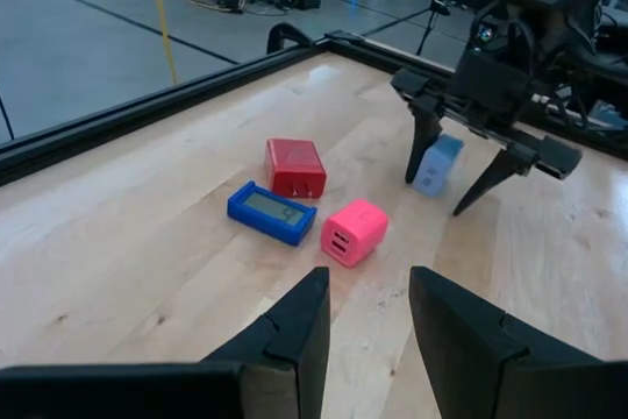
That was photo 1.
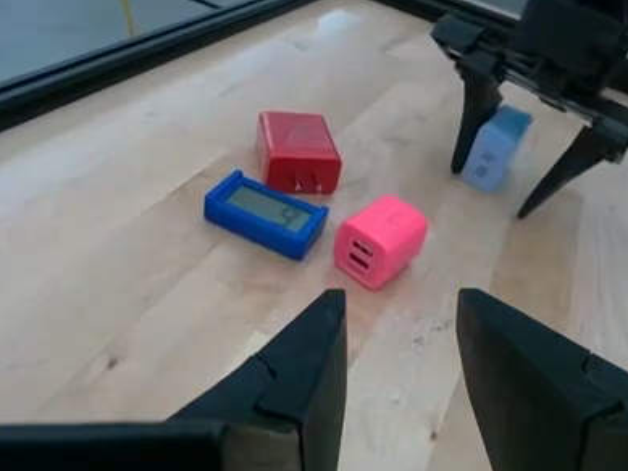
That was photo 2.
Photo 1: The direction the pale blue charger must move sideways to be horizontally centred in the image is left.
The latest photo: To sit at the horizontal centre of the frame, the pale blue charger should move left.
